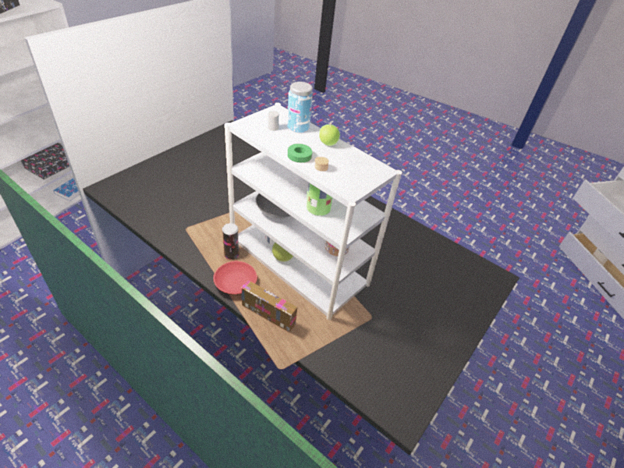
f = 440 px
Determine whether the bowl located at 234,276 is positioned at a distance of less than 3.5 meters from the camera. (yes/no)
Yes
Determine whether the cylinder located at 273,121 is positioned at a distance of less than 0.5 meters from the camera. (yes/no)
No
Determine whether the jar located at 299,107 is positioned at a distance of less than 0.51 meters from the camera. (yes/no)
No
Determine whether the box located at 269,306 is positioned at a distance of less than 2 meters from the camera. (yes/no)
Yes
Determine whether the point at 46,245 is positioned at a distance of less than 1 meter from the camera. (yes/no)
No
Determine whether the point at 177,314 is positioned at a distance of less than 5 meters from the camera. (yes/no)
Yes
